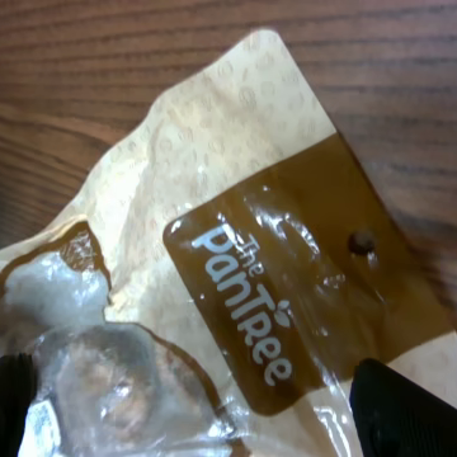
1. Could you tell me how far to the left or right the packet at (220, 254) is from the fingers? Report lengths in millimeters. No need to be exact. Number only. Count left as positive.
-9
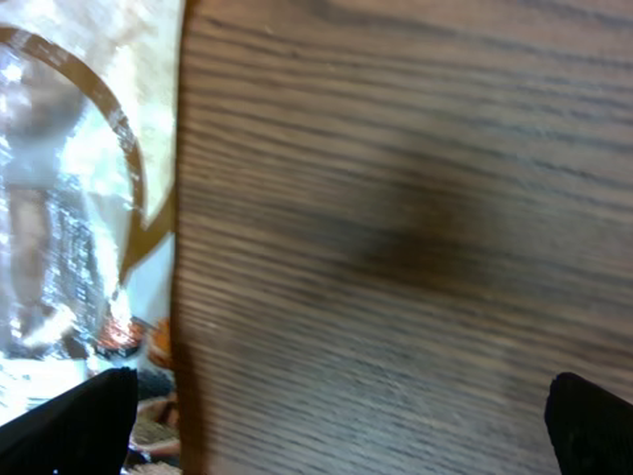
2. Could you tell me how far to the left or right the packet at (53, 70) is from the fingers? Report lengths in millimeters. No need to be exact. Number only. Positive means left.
86
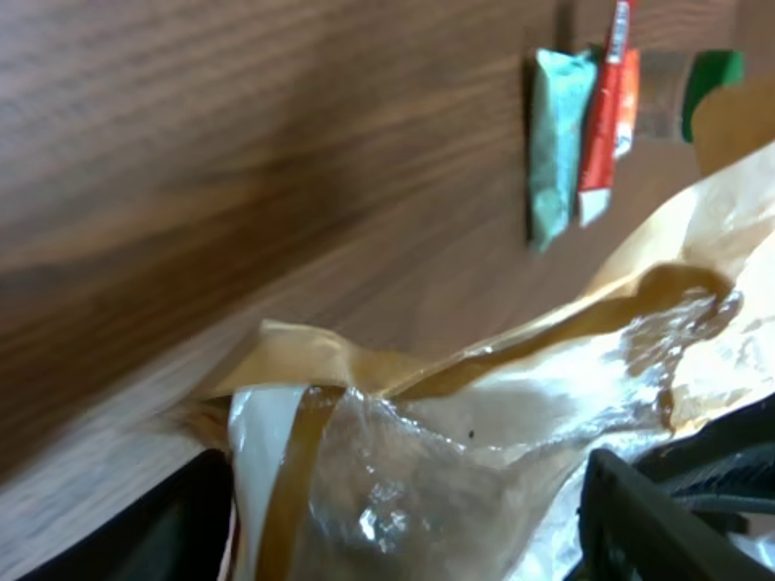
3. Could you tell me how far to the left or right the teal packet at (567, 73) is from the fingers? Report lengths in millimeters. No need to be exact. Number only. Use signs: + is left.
-98
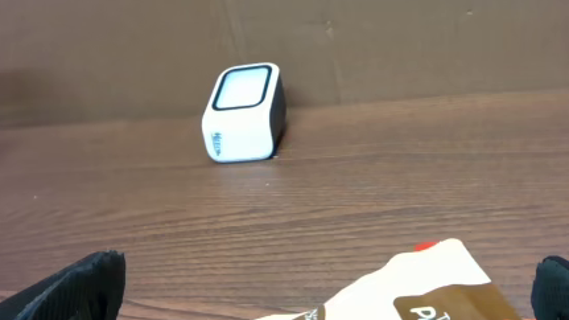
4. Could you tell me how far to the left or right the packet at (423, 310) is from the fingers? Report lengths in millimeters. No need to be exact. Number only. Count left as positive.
-51
